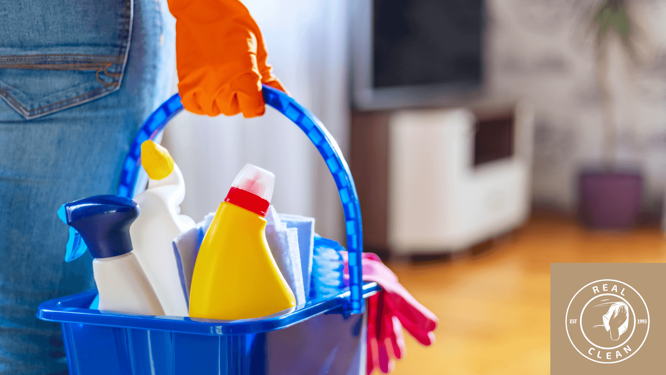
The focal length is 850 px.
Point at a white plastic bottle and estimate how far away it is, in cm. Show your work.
Position in the image: (160, 227)
Edges: (156, 144), (166, 314)
Size in the image = sqrt((166 - 156)**2 + (314 - 144)**2) = 170 px
Real size ~ 20.3 cm
Depth = focal length * real size / size in the image = 850 * 20.3 / 170 = 101.5 cm
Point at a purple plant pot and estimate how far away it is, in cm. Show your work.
Position in the image: (609, 199)
Edges: (579, 199), (640, 199)
Size in the image = 640 - 579 = 61 px
Real size ~ 26.0 cm
Depth = focal length * real size / size in the image = 850 * 26.0 / 61 = 362.3 cm
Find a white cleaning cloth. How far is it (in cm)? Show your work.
Position in the image: (285, 253)
Edges: (270, 206), (304, 303)
Size in the image = sqrt((304 - 270)**2 + (303 - 206)**2) = 103 px
Real size ~ 12.0 cm
Depth = focal length * real size / size in the image = 850 * 12.0 / 103 = 99.0 cm
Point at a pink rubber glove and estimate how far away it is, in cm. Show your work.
Position in the image: (392, 317)
Edges: (375, 254), (399, 358)
Size in the image = sqrt((399 - 375)**2 + (358 - 254)**2) = 107 px
Real size ~ 13.9 cm
Depth = focal length * real size / size in the image = 850 * 13.9 / 107 = 110.4 cm
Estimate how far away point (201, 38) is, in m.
1.00
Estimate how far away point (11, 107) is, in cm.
106.2
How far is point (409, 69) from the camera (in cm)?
309.3
